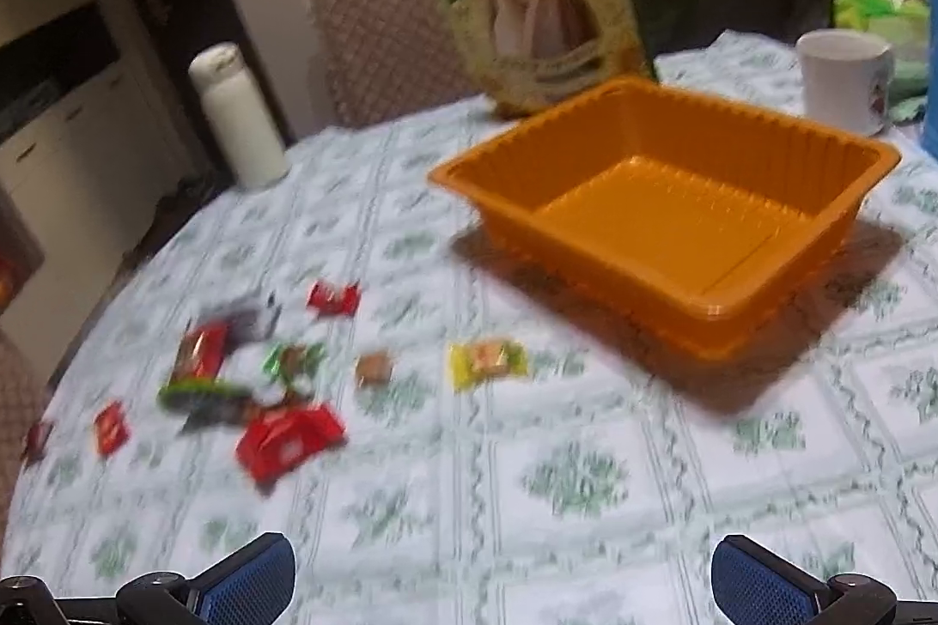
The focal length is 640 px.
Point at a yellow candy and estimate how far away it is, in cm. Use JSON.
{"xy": [488, 361], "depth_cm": 38.6}
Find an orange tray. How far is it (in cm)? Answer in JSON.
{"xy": [662, 214], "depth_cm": 46.4}
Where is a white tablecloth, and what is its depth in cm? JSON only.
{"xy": [676, 480], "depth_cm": 30.2}
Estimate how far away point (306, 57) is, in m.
1.408
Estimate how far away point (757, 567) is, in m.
0.111
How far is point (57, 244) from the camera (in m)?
2.046
